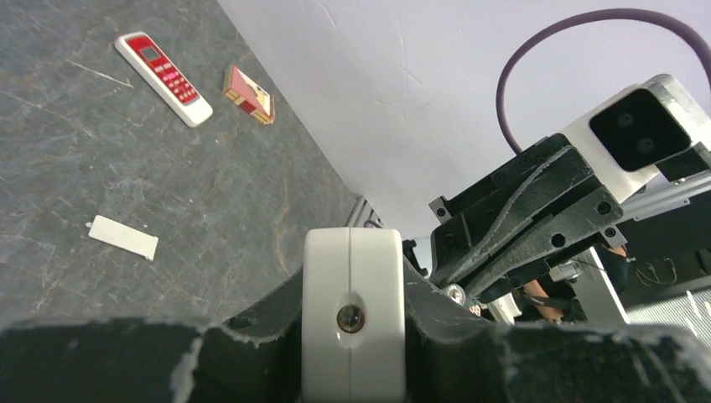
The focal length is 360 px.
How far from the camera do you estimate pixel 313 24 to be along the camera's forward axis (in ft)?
2.39

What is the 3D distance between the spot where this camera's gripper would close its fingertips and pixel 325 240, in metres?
0.08

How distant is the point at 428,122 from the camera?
77.2 centimetres

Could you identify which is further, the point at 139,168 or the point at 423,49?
the point at 423,49

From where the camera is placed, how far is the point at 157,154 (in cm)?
42.8

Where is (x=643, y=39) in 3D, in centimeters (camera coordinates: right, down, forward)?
(50.1, -29.0, 63.6)

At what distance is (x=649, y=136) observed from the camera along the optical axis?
0.20 m

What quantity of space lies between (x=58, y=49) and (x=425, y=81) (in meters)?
0.58

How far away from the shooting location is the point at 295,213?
617 millimetres

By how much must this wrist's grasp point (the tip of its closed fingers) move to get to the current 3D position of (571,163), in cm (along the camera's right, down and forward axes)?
(12.5, -4.1, 6.1)

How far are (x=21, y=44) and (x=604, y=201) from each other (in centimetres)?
51.5

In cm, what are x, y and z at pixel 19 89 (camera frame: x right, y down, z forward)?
(-31.5, -10.4, 33.1)

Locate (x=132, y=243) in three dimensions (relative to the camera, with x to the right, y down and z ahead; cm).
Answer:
(-22.5, 4.1, 35.4)

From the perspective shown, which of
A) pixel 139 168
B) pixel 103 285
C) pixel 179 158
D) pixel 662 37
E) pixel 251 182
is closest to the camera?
pixel 103 285

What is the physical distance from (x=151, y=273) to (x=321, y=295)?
36.0 centimetres

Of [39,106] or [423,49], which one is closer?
[39,106]

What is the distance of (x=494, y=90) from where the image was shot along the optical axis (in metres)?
0.72

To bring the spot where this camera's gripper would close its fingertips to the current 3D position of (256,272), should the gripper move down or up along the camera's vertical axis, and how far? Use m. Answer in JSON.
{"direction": "down", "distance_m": 0.075}

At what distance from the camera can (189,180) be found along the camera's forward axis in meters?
0.45

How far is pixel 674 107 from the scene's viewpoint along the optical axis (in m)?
0.19

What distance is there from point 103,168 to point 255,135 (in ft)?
0.91

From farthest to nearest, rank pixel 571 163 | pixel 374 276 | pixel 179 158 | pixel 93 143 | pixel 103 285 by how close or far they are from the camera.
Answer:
1. pixel 179 158
2. pixel 93 143
3. pixel 103 285
4. pixel 571 163
5. pixel 374 276

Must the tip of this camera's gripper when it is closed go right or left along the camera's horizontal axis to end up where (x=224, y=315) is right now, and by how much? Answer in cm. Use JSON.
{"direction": "left", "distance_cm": 2.7}

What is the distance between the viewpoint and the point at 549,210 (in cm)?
20.7

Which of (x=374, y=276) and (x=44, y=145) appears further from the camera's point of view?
(x=44, y=145)

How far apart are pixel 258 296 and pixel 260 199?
1.593 feet

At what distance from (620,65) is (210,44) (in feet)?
2.43
